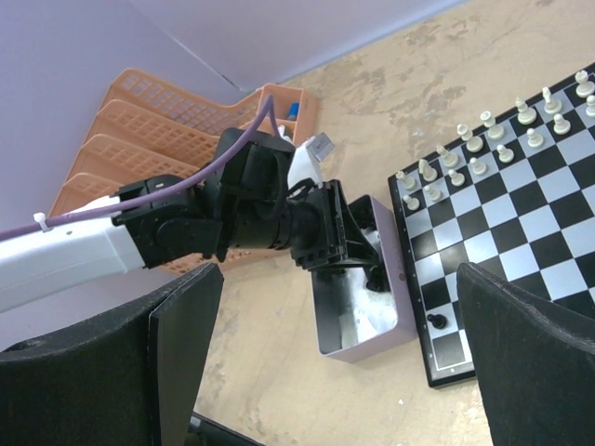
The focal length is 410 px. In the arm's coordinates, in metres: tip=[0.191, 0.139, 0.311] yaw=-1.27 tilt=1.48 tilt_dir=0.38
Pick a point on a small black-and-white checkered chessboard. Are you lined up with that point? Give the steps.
Small black-and-white checkered chessboard: pixel (560, 220)
Spot straight below the gripper: (555, 387)
Offset right in the image ≈ 0.045 m
Offset up in the image ≈ 0.148 m
Image right, in the arm's axes = (cos(yaw), sin(yaw)) = (cos(-1.27), sin(-1.27)) = (0.296, -0.955)
Image up, in the arm's axes = (-sin(yaw), cos(yaw)) = (0.955, 0.296)
Move = offset right × image right + offset up × image up = 0.045 × (0.296, -0.955) + 0.148 × (0.955, 0.296) = (0.155, 0.001) m
Target = tip + move = (0.191, 0.139) + (0.155, 0.001) = (0.346, 0.140) m
Distance to move = √(0.155² + 0.001²) = 0.155 m
Lined up (within 0.02 m)? 0.155 ≥ 0.02, so no
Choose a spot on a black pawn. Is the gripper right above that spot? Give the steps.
Black pawn: pixel (437, 320)
Spot straight below the gripper: (555, 387)
Offset right in the image ≈ -0.096 m
Offset up in the image ≈ 0.079 m
Image right, in the arm's axes = (cos(yaw), sin(yaw)) = (cos(-1.27), sin(-1.27)) = (0.296, -0.955)
Image up, in the arm's axes = (-sin(yaw), cos(yaw)) = (0.955, 0.296)
Move = offset right × image right + offset up × image up = -0.096 × (0.296, -0.955) + 0.079 × (0.955, 0.296) = (0.047, 0.115) m
Target = tip + move = (0.191, 0.139) + (0.047, 0.115) = (0.238, 0.254) m
Distance to move = √(0.047² + 0.115²) = 0.124 m
Lined up (within 0.02 m)? 0.124 ≥ 0.02, so no
